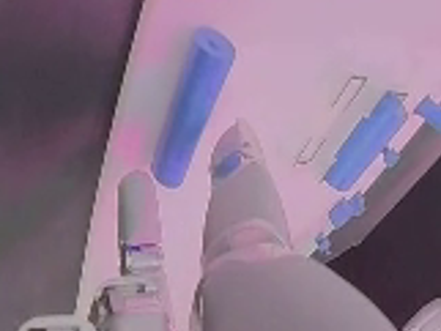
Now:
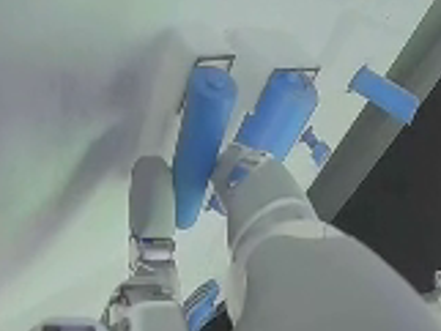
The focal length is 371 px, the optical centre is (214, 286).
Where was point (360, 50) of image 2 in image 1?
[425, 83]
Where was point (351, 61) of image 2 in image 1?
[420, 91]
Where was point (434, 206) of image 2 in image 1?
out of view
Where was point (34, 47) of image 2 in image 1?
[279, 48]
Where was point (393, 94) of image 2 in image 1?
out of view
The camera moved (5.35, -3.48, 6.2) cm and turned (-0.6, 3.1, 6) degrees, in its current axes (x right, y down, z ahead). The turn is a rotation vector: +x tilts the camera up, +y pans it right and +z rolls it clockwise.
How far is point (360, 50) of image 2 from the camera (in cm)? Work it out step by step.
Match in image 1: (425, 83)
Lens distortion: too large to triangulate
Depth by eye ≈ 21.4 cm
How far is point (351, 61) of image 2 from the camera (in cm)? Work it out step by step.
Match in image 1: (420, 91)
Lens distortion: too large to triangulate
Depth by eye ≈ 21.7 cm
